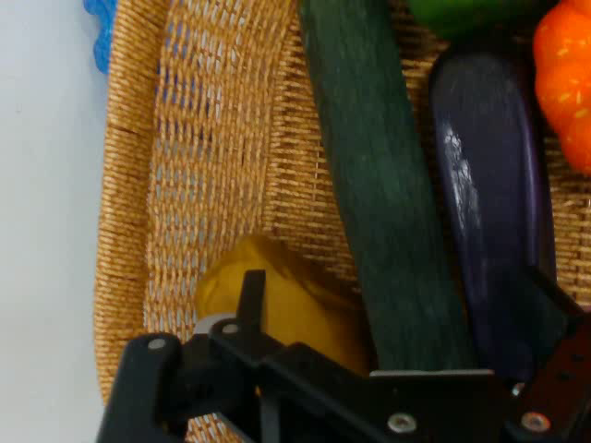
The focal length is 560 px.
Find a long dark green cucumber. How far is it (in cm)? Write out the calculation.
Position in the image: (369, 185)
Opposite edges: (337, 197), (428, 174)
Size in pixels = sqrt((428 - 337)**2 + (197 - 174)**2) = 94 px
Actual size ~ 3.7 cm
Depth = focal length * actual size / size in pixels = 560 * 3.7 / 94 = 22.0 cm
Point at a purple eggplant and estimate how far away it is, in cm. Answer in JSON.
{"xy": [494, 185], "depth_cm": 19.8}
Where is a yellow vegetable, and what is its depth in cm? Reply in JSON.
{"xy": [277, 295], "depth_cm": 23.4}
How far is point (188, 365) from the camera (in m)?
0.130
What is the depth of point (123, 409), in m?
0.103
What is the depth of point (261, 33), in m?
0.281
